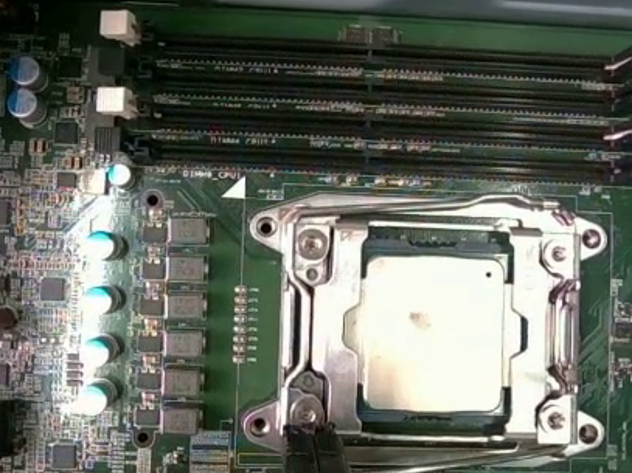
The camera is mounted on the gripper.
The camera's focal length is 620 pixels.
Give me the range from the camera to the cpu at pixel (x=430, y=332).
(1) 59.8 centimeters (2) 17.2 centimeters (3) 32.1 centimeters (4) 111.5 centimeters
(2) 17.2 centimeters

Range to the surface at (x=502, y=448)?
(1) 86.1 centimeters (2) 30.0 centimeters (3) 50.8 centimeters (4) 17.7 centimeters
(4) 17.7 centimeters

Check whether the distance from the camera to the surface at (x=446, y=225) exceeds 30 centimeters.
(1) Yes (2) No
(2) No

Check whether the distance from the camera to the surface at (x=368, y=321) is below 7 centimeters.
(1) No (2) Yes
(1) No

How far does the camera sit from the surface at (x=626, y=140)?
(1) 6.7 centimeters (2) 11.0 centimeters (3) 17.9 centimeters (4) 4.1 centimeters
(3) 17.9 centimeters

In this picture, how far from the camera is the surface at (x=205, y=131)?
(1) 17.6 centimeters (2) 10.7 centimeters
(1) 17.6 centimeters

